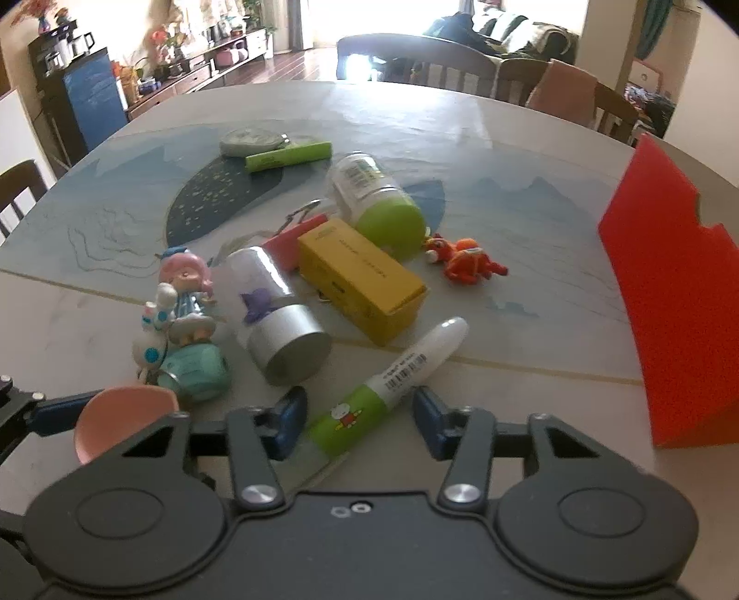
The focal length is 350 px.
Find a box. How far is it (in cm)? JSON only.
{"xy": [375, 292], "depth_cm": 16.4}
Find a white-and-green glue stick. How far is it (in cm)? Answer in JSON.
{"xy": [337, 430], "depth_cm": 14.2}
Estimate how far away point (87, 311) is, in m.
0.196
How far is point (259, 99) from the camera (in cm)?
41.9
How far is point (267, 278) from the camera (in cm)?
16.3
